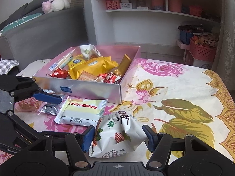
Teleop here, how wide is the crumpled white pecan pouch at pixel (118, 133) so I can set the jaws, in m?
0.051 m
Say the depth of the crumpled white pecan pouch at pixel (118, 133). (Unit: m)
0.121 m
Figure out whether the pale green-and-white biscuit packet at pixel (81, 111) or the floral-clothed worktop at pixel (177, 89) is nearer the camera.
The pale green-and-white biscuit packet
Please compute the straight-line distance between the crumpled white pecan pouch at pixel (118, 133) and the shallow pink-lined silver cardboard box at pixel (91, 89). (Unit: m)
0.132 m
